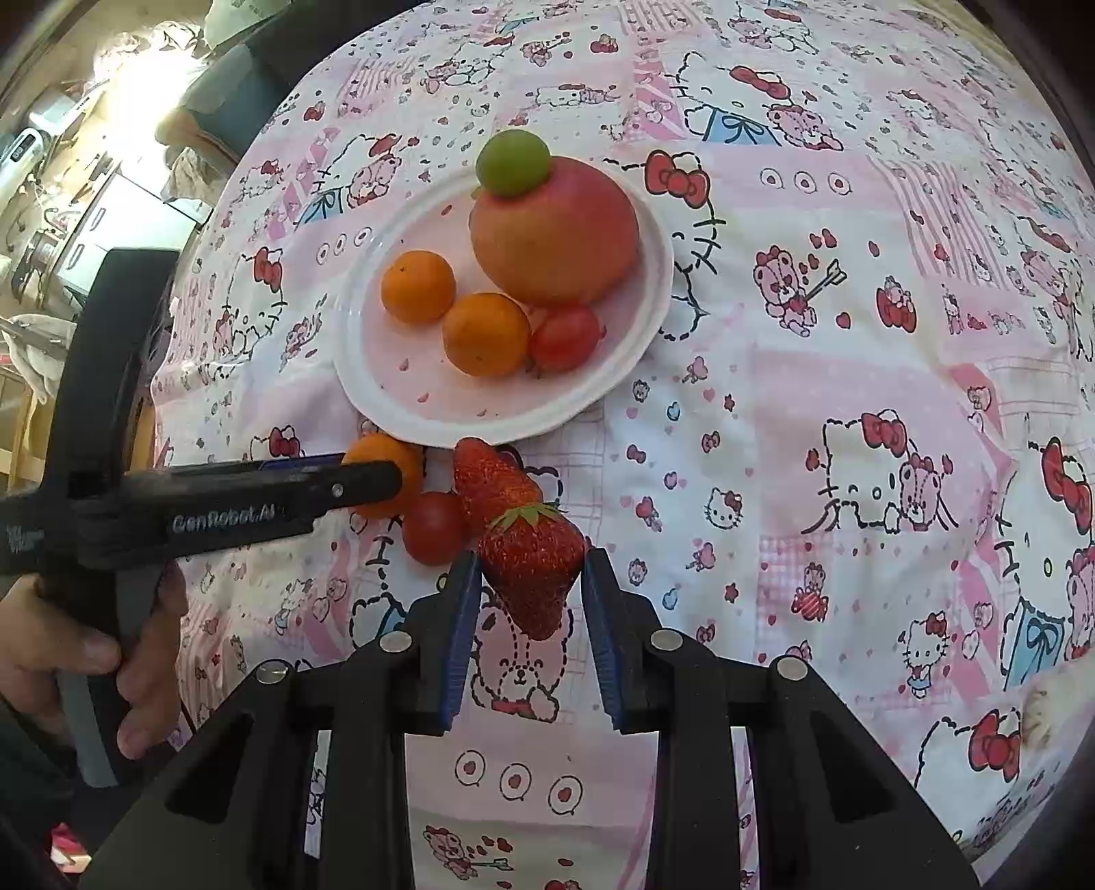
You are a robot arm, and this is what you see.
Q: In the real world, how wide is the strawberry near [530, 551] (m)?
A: roughly 0.03 m
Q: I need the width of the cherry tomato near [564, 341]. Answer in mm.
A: roughly 36 mm
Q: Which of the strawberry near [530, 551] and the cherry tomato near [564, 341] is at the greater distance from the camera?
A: the cherry tomato
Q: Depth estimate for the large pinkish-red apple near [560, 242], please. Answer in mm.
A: roughly 163 mm
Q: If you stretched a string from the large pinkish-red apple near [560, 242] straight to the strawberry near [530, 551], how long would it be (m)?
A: roughly 0.13 m
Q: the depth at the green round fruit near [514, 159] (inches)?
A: roughly 6 in
